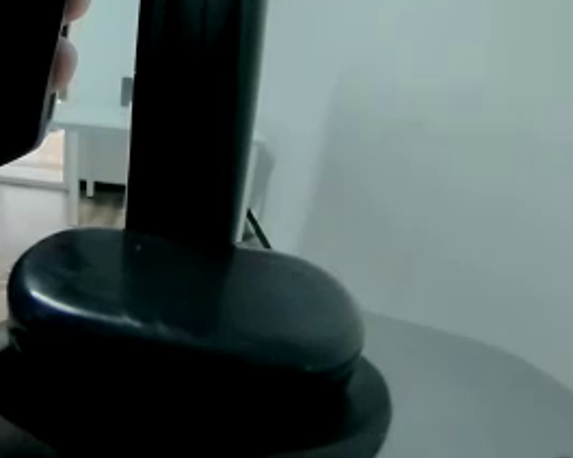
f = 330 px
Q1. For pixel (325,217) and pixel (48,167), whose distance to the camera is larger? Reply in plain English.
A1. Pixel (48,167), by depth.

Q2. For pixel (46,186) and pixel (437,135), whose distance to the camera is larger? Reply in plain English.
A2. Pixel (46,186), by depth.

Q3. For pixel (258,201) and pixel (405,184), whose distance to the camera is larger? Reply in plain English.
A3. Pixel (258,201), by depth.

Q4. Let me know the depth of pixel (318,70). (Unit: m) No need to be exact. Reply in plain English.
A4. Depth: 1.4 metres.

